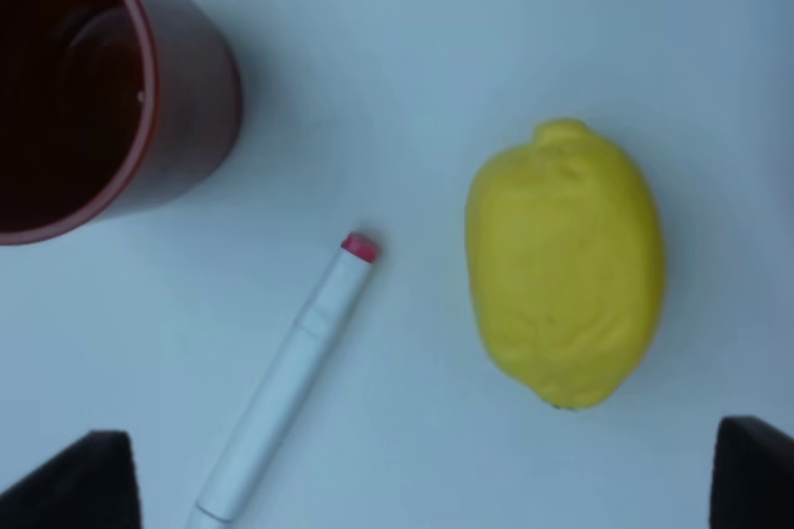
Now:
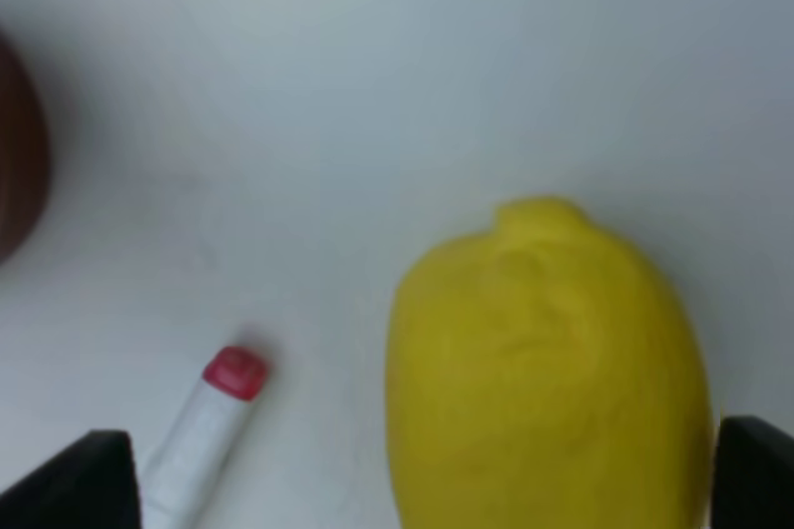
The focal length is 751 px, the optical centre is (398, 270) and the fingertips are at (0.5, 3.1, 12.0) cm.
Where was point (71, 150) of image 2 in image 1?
[256, 105]
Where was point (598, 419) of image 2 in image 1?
[596, 227]
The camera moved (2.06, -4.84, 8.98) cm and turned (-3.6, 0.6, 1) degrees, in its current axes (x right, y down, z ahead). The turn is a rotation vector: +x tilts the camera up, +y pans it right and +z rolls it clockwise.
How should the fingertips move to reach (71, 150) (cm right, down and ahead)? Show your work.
Match in image 1: (256, 105)
Lens distortion: small
Without the rotation = (256, 105) rotated by (3.6, -0.6, -1) degrees = (242, 57)
Disparity in x = 242 − 71 = 171 px
Pixels from centre = 242 − 398 = -156 px
Depth = (focal length × move right − pixels from centre × move ahead) / disparity = (751 × 2.06 − (-156) × 8.98) / 171 = (1547.06 − (-1400.88)) / 171 = 2947.94 / 171 = 17.2 cm
Right of the camera = (x − centre x) × depth / focal length = (71 − 398) × 17.2 / 751 = -7.5 cm
Down from the camera = (y − centre y) × depth / focal length = (150 − 270) × 17.2 / 751 = -2.7 cm
From the fingertips = (right, down, depth) − fingertips = (-7.5, -2.7, 17.2) − (0.5, 3.1, 12.0) = (-8.0, -5.8, 5.2) cm
Between the fingers? no
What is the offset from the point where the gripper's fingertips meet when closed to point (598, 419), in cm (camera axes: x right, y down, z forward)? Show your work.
Match in image 1: (596, 227)
Lens distortion: small
Without the rotation = (596, 227) rotated by (3.6, -0.6, -1) degrees = (588, 176)
Disparity in y = 176 − 419 = -243 px
Pixels from centre = 176 − 270 = -94 px
Depth = (focal length × move down − pixels from centre × move ahead) / disparity = (751 × (-4.84) − (-94) × 8.98) / (-243) = (-3634.84 − (-844.12)) / (-243) = -2790.72 / (-243) = 11.5 cm
Right of the camera = (x − centre x) × depth / focal length = (598 − 398) × 11.5 / 751 = 3.1 cm
Down from the camera = (y − centre y) × depth / focal length = (419 − 270) × 11.5 / 751 = 2.3 cm
From the fingertips = (right, down, depth) − fingertips = (3.1, 2.3, 11.5) − (0.5, 3.1, 12.0) = (2.6, -0.8, -0.5) cm
Between the fingers? maybe
